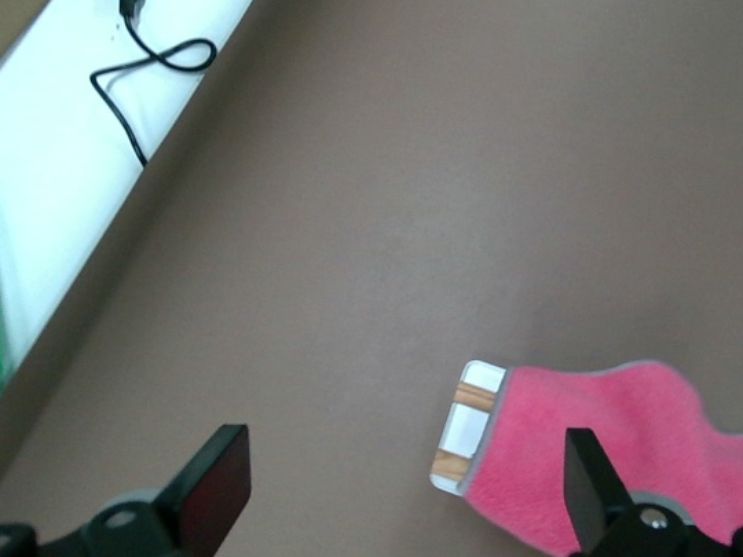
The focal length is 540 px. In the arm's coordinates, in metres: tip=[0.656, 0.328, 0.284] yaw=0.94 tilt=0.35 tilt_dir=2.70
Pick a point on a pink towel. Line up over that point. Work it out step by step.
Pink towel: pixel (731, 482)
Where the gripper would land: (456, 395)
Offset right in the image ≈ 0.172 m
Offset up in the image ≈ -0.050 m
Image right, in the arm's axes = (cos(yaw), sin(yaw)) = (cos(0.94), sin(0.94)) = (0.590, 0.808)
Image up, in the arm's axes = (-sin(yaw), cos(yaw)) = (-0.808, 0.590)
Move = offset right · image right + offset up · image up = 0.172 · (0.590, 0.808) + (-0.050) · (-0.808, 0.590) = (0.142, 0.109) m
Target = tip + move = (0.656, 0.328) + (0.142, 0.109) = (0.798, 0.437) m
Distance to move = √(0.142² + 0.109²) = 0.179 m
Lined up before the move (within 0.02 m)? 0.179 ≥ 0.02, so no
